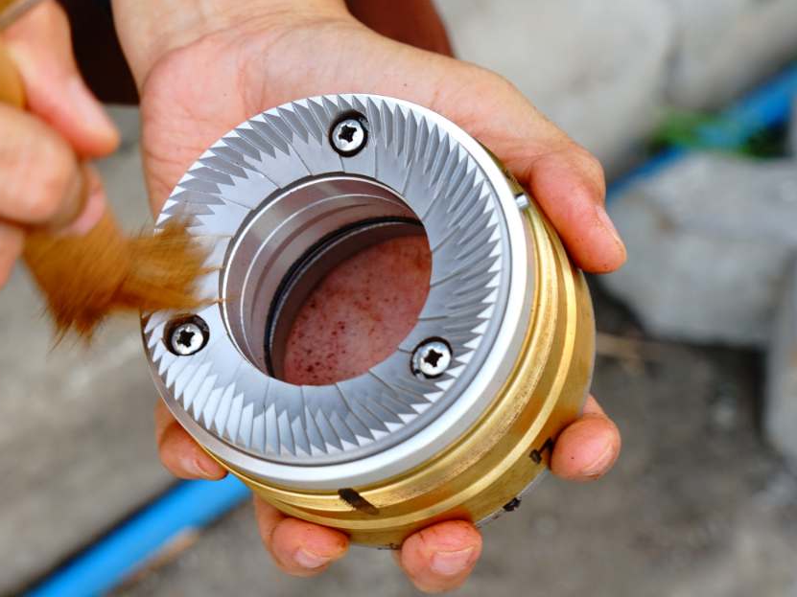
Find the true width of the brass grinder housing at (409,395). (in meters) 0.108m
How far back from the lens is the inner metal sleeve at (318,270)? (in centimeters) 50.6cm
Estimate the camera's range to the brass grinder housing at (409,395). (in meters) 0.435m
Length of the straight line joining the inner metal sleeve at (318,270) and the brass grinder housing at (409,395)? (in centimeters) 8.0cm
